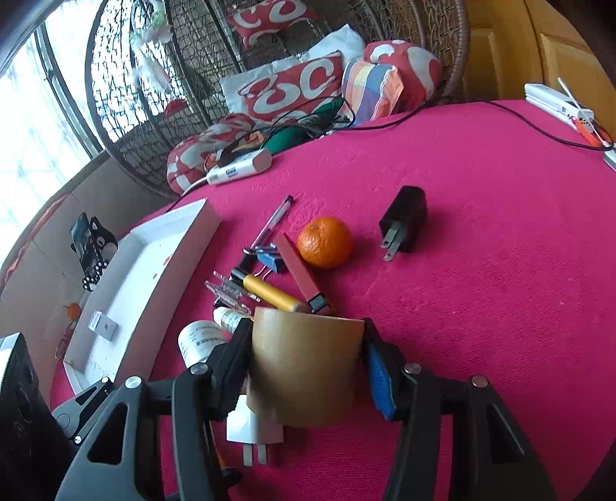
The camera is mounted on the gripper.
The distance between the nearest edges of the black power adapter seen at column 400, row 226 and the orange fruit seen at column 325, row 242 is 2.2 cm.
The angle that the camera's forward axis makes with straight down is 49 degrees.
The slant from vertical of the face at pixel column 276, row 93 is 38 degrees.
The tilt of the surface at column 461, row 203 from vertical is 90 degrees.
